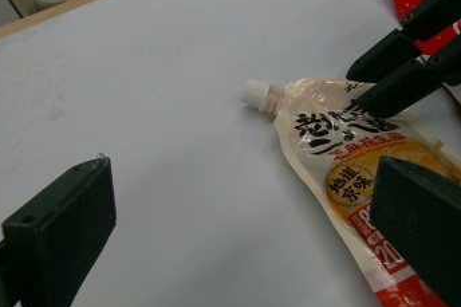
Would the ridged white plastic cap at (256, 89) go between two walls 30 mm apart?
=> yes
